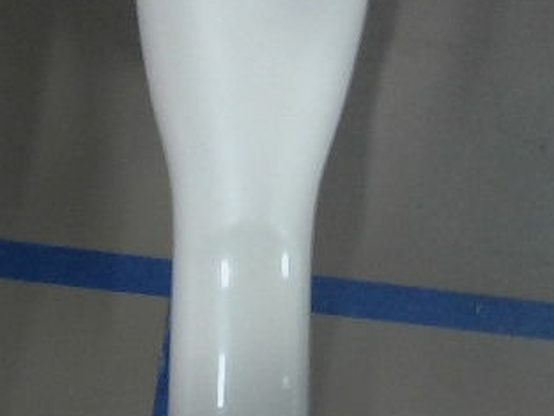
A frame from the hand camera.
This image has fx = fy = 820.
The picture puts the spot at pixel (379, 147) at a depth of 0.19 m.
The picture puts the spot at pixel (32, 287) at a depth of 0.19 m.
The picture puts the spot at pixel (245, 326) at a depth of 0.14 m.
